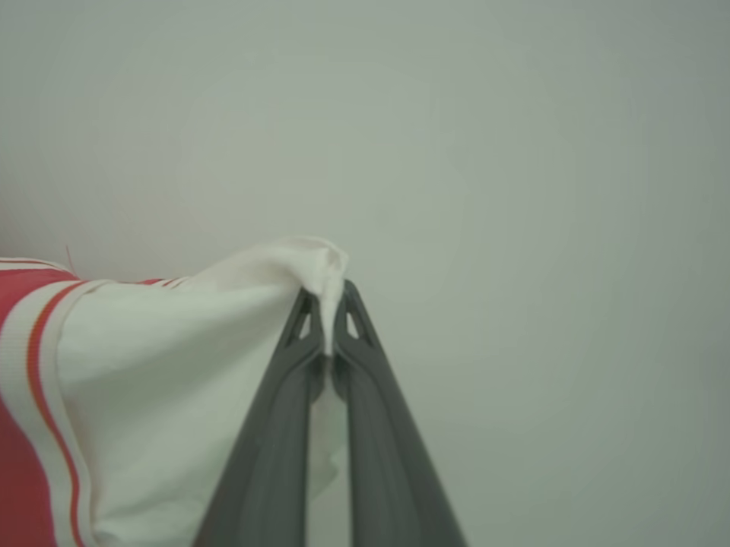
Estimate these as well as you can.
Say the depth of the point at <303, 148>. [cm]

27.6 cm

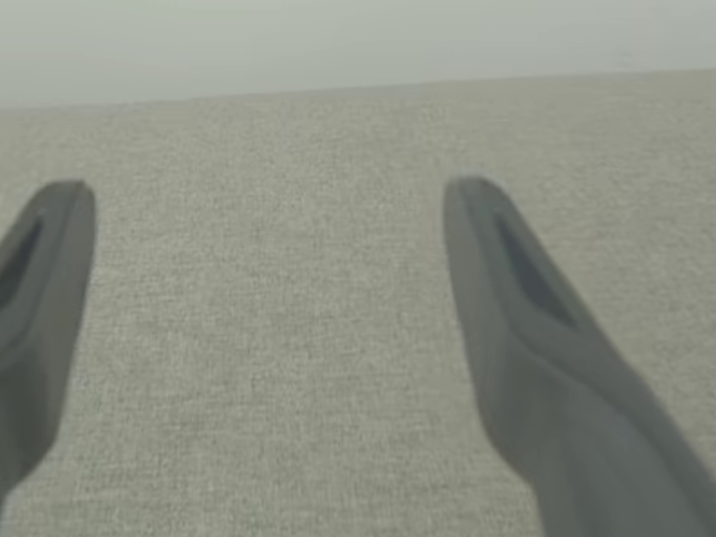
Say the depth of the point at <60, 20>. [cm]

64.8 cm

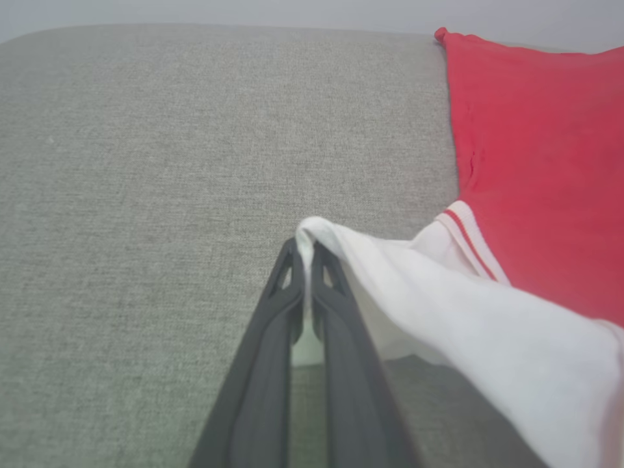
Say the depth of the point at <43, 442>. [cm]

10.5 cm

